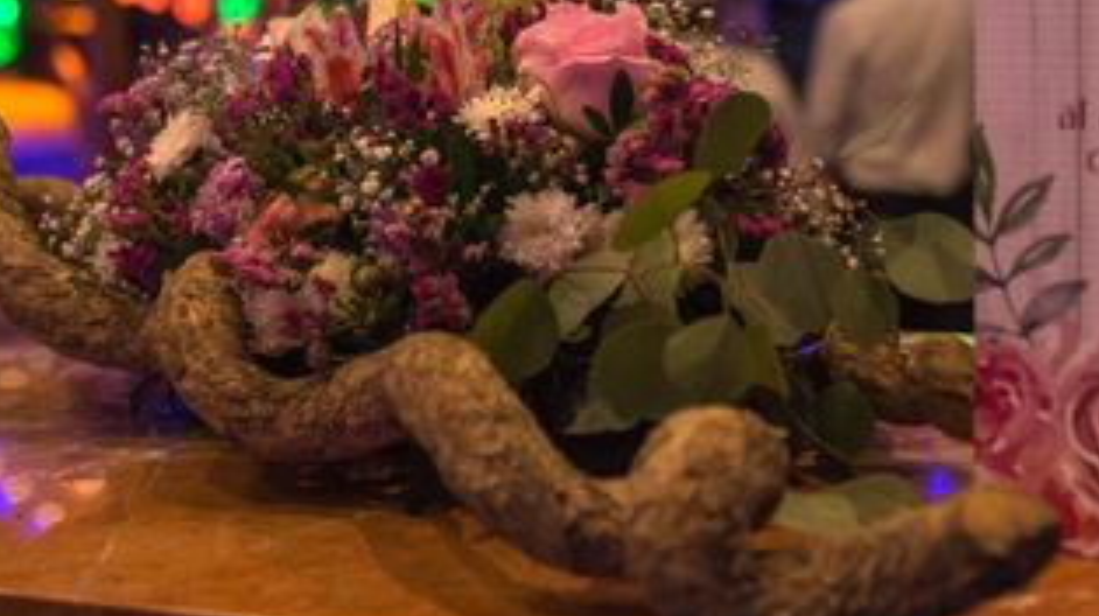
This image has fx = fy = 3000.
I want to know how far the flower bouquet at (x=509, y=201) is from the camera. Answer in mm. Roughly 1160 millimetres from the viewpoint.
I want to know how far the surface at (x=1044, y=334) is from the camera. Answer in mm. Roughly 1049 millimetres from the viewpoint.
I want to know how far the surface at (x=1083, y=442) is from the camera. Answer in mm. Roughly 1049 millimetres from the viewpoint.
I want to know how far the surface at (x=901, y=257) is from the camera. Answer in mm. Roughly 1164 millimetres from the viewpoint.
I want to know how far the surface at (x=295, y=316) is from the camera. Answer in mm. Roughly 1157 millimetres from the viewpoint.
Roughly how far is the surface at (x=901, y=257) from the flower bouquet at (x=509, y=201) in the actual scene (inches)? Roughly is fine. About 6 inches, straight-line.
